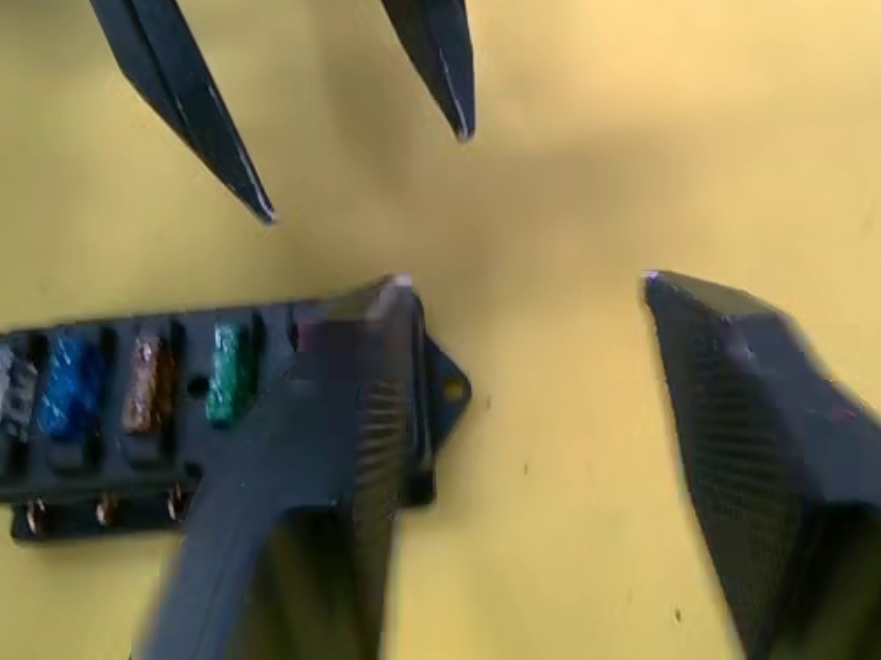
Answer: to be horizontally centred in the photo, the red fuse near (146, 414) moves right.
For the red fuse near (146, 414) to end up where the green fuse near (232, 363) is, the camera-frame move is 1.6 centimeters to the right, 1.0 centimeters up and 0.6 centimeters forward.
